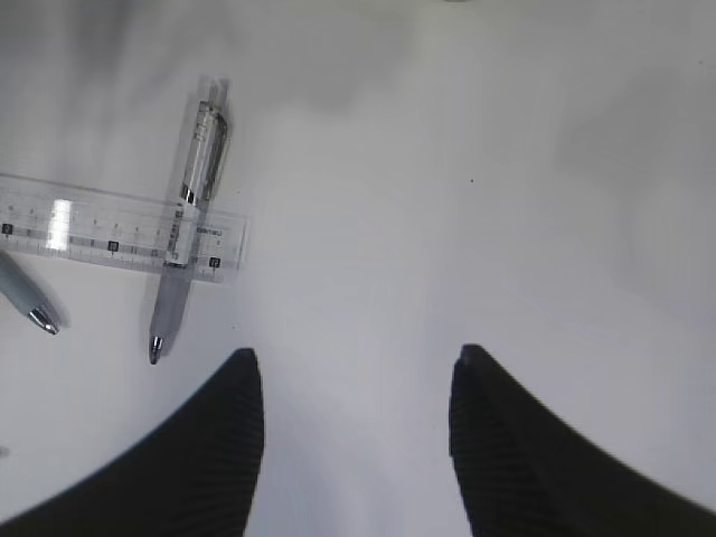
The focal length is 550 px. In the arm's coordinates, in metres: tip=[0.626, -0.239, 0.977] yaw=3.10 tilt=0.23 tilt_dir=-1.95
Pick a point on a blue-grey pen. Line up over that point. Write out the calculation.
Blue-grey pen: at (207, 145)
Spot straight below the gripper: (322, 224)
Offset right in the picture: about -0.058 m
Offset up in the picture: about 0.043 m
Picture right, in the arm's axes = (cos(yaw), sin(yaw)) = (cos(3.10), sin(3.10)) = (-0.999, 0.042)
Picture up, in the arm's axes = (-sin(yaw), cos(yaw)) = (-0.042, -0.999)
Move = offset right * picture right + offset up * picture up = -0.058 * (-0.999, 0.042) + 0.043 * (-0.042, -0.999) = (0.056, -0.045) m
New position = tip + move = (0.626, -0.239) + (0.056, -0.045) = (0.682, -0.284) m
Length of the move = sqrt(0.056^2 + (-0.045)^2) = 0.072 m
Lined up to begin with (within 0.02 m)? 0.072 >= 0.02, so no
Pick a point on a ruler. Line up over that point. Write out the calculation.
Ruler: at (93, 226)
Spot straight below the gripper: (322, 224)
Offset right in the picture: about -0.114 m
Offset up in the picture: about 0.003 m
Picture right, in the arm's axes = (cos(yaw), sin(yaw)) = (cos(3.10), sin(3.10)) = (-0.999, 0.042)
Picture up, in the arm's axes = (-sin(yaw), cos(yaw)) = (-0.042, -0.999)
Move = offset right * picture right + offset up * picture up = -0.114 * (-0.999, 0.042) + 0.003 * (-0.042, -0.999) = (0.114, -0.008) m
New position = tip + move = (0.626, -0.239) + (0.114, -0.008) = (0.740, -0.247) m
Length of the move = sqrt(0.114^2 + (-0.008)^2) = 0.114 m
Lined up to begin with (within 0.02 m)? 0.114 >= 0.02, so no
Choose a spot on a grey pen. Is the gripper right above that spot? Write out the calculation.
Grey pen: at (18, 288)
Spot straight below the gripper: (322, 224)
Offset right in the picture: about -0.153 m
Offset up in the picture: about -0.028 m
Picture right, in the arm's axes = (cos(yaw), sin(yaw)) = (cos(3.10), sin(3.10)) = (-0.999, 0.042)
Picture up, in the arm's axes = (-sin(yaw), cos(yaw)) = (-0.042, -0.999)
Move = offset right * picture right + offset up * picture up = -0.153 * (-0.999, 0.042) + (-0.028) * (-0.042, -0.999) = (0.154, 0.022) m
New position = tip + move = (0.626, -0.239) + (0.154, 0.022) = (0.780, -0.217) m
Length of the move = sqrt(0.154^2 + 0.022^2) = 0.156 m
Lined up (within 0.02 m)? 0.156 >= 0.02, so no
